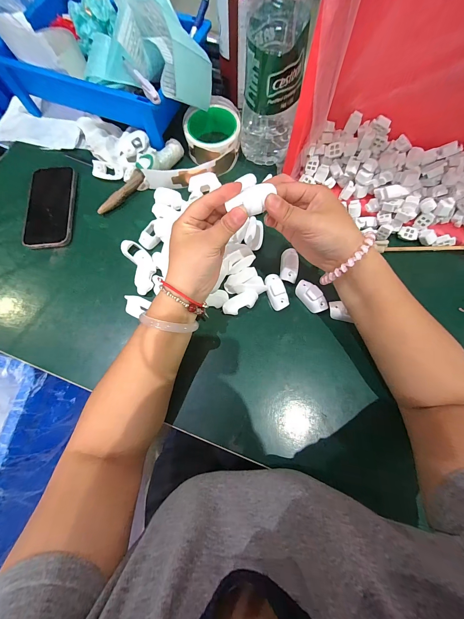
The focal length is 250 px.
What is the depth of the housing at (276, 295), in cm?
35.7
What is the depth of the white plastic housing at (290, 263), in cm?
36.1
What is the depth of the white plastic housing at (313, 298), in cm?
35.3
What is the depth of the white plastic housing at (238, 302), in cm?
35.2
